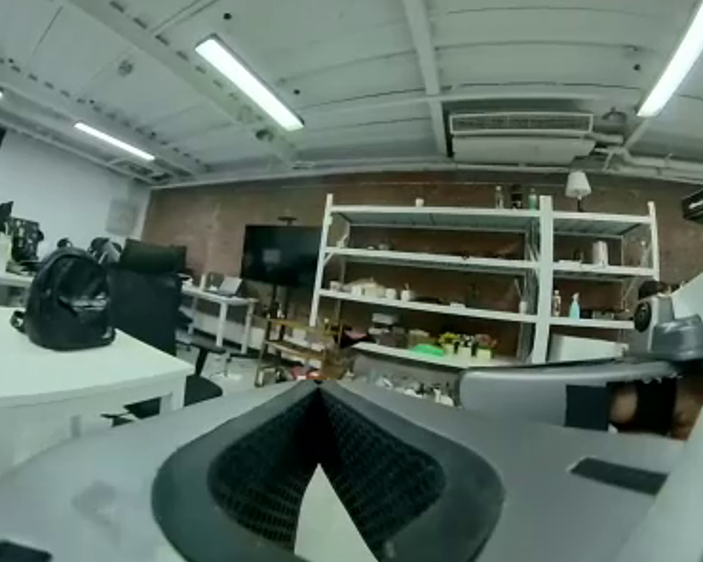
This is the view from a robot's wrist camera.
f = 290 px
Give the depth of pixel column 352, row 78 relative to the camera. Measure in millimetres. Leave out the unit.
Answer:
2165
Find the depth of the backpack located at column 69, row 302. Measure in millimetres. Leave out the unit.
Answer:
610
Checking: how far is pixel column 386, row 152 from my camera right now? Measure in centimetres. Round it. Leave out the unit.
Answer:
351
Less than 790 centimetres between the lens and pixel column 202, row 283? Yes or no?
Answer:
yes
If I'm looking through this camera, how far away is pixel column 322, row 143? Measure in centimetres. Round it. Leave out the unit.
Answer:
342
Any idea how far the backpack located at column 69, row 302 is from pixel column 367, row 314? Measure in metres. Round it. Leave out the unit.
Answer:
2.87
